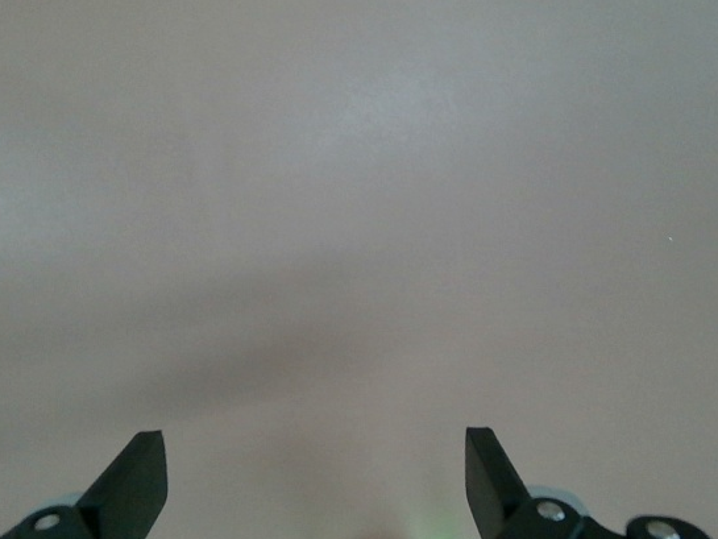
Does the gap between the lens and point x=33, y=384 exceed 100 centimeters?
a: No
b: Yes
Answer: a: No
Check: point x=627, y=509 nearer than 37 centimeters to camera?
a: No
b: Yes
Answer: a: No
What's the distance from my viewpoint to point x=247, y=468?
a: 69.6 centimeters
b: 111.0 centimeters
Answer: a: 69.6 centimeters
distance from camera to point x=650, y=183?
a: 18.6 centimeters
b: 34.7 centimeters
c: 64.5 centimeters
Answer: c: 64.5 centimeters
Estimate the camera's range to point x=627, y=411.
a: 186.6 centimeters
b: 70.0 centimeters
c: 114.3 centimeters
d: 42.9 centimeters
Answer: b: 70.0 centimeters
